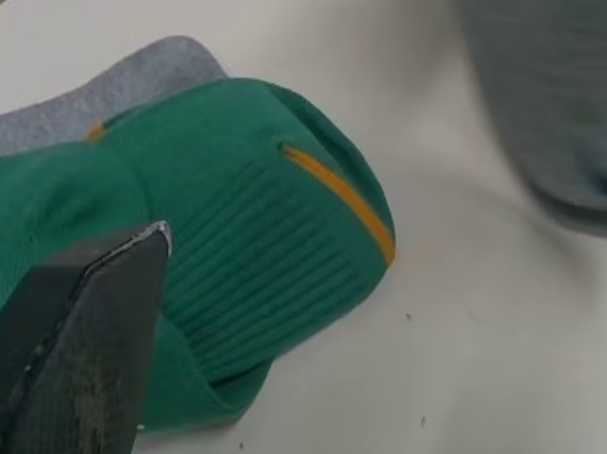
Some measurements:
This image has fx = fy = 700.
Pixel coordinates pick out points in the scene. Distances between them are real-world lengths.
Operator: How far off is the spot at pixel (x=326, y=260) from the spot at pixel (x=151, y=46)? Tell me briefly.
Robot: roughly 115 millimeters
Operator: I want to know how far the spot at pixel (x=80, y=294) is from the camera. Answer in a sentence.
Robot: The spot at pixel (x=80, y=294) sits about 74 millimeters away.
Operator: What distance is the spot at pixel (x=326, y=260) from the camera at? Answer in a sentence.
Robot: It's about 176 millimeters away.
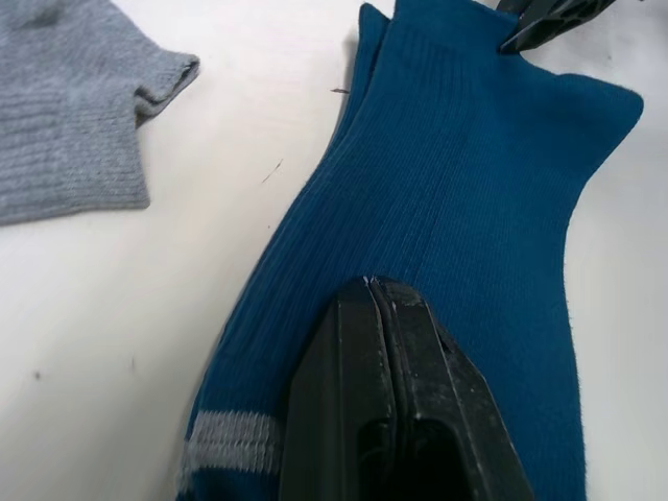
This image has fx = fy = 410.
Operator: How far off is the spot at pixel (x=229, y=75) from the spot at pixel (x=460, y=94)? Tell me briefly.
Robot: roughly 80 millimeters
Operator: I want to know how far the spot at pixel (x=60, y=354) is from the camera. Answer in a sentence.
Robot: The spot at pixel (x=60, y=354) sits about 87 millimeters away.
Operator: What distance is the spot at pixel (x=577, y=446) from the camera at? Answer in a sentence.
Robot: It's about 92 millimeters away.
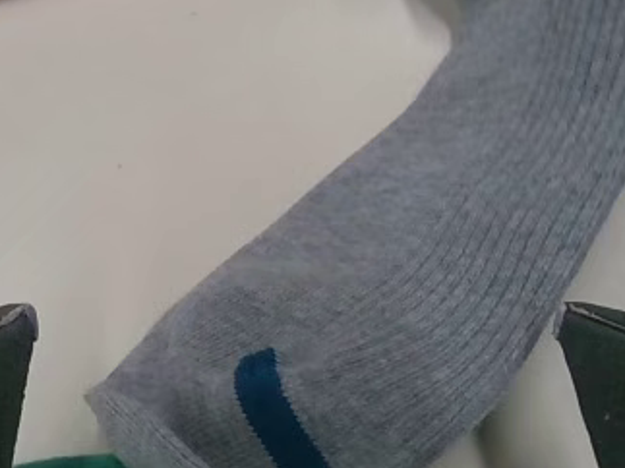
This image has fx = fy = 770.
Operator: How far off is the spot at pixel (x=248, y=463) from the spot at pixel (x=320, y=399)? Tell me briefly.
Robot: roughly 15 millimeters
Operator: I want to know how far the spot at pixel (x=579, y=242) is from the camera. Answer in a sentence.
Robot: The spot at pixel (x=579, y=242) sits about 136 millimeters away.
Operator: What distance is the spot at pixel (x=327, y=403) from the camera at? Answer in a sentence.
Robot: It's about 120 millimeters away.
